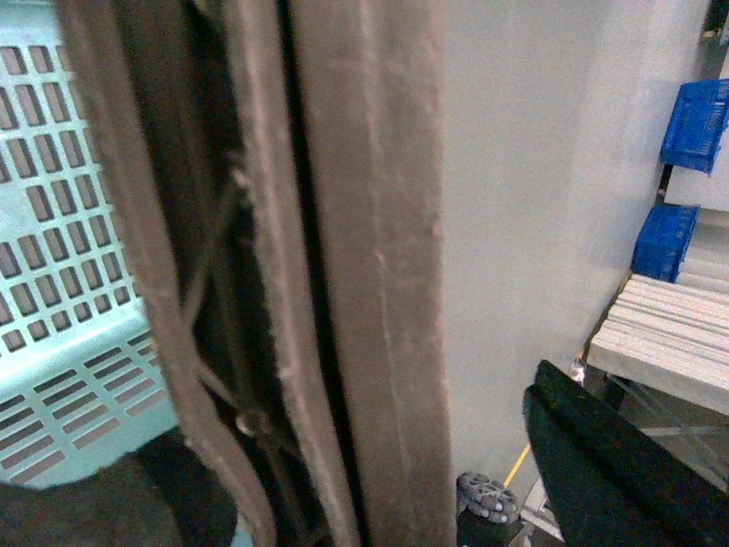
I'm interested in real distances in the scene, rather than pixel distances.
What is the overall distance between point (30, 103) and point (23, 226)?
66 millimetres

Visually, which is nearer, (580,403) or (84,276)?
(580,403)

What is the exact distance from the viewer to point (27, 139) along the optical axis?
23.9cm

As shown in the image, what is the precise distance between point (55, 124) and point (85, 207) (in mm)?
48

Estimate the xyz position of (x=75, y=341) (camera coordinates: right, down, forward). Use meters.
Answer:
(-0.183, 0.039, 0.286)

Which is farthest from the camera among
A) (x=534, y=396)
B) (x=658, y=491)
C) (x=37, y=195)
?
(x=37, y=195)

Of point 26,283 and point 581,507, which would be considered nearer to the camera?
point 581,507

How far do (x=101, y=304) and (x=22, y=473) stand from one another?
10.4 cm

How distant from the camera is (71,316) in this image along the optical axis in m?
0.281

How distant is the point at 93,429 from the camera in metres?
0.253

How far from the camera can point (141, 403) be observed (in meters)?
0.266

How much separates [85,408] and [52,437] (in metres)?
0.021

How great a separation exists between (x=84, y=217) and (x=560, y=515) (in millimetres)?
288

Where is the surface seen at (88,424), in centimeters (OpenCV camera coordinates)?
(-15.6, 8.2, 25.5)

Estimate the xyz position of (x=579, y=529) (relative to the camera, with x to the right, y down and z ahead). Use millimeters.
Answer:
(41, 47, 85)

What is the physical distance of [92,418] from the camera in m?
0.259

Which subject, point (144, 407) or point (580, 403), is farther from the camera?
point (144, 407)

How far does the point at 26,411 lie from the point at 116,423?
55mm

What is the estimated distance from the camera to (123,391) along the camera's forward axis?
0.900ft

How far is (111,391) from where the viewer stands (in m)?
0.275

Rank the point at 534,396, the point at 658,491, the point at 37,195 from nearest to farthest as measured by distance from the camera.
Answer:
the point at 658,491, the point at 534,396, the point at 37,195

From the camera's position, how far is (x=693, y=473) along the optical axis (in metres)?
0.070

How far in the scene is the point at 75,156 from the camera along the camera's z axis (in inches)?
10.20
